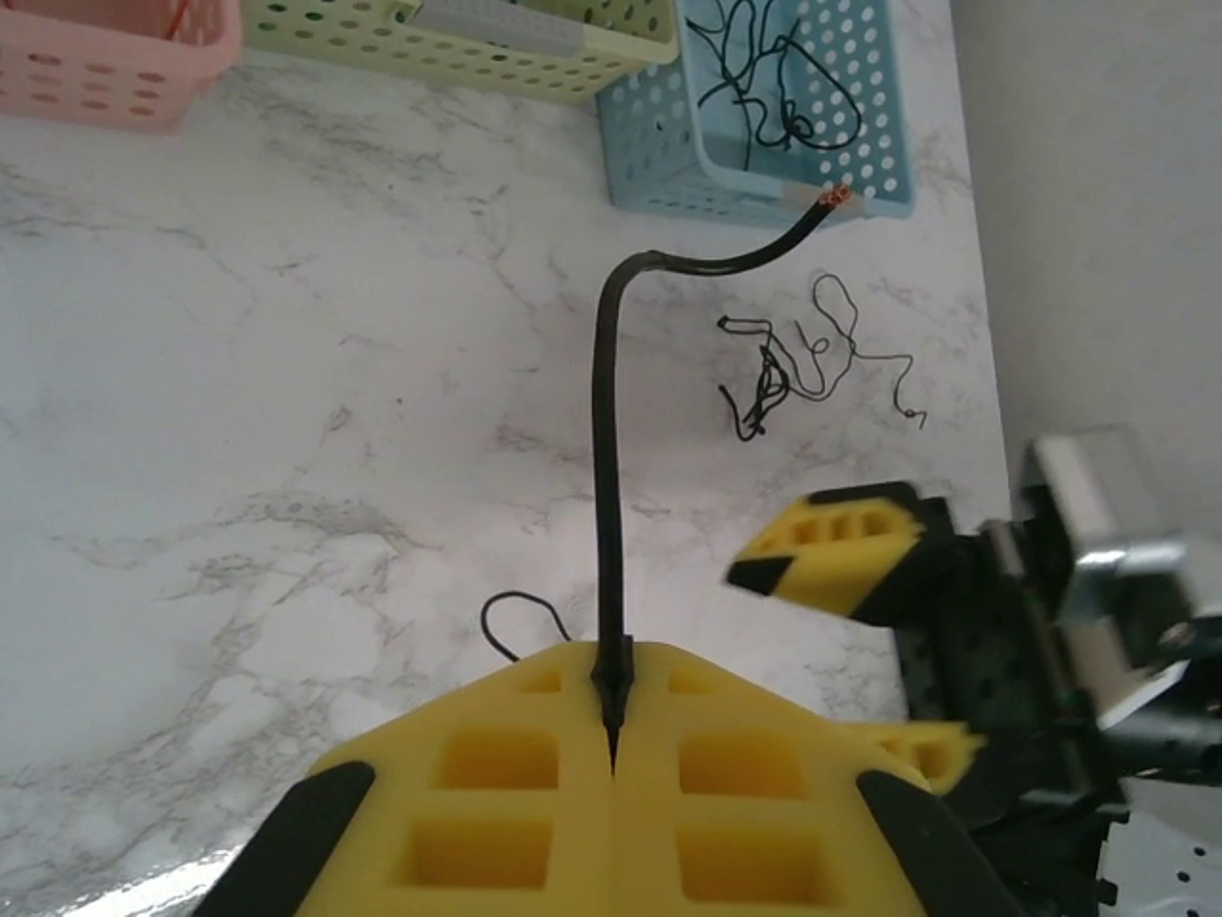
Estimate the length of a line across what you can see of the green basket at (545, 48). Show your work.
Actual size ~ 19.0 cm
Edge pixels: (272, 51), (676, 51)
Apparent size = 676 - 272 = 404 px
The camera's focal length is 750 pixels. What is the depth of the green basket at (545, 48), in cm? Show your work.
Distance from the camera = focal length * actual size / apparent size = 750 * 19.0 / 404 = 35.3 cm
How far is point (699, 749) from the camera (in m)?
0.07
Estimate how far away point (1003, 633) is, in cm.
23.1
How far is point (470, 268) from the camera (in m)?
0.39
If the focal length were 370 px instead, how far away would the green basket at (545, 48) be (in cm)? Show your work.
Distance from the camera = focal length * actual size / apparent size = 370 * 19.0 / 404 = 17.4 cm
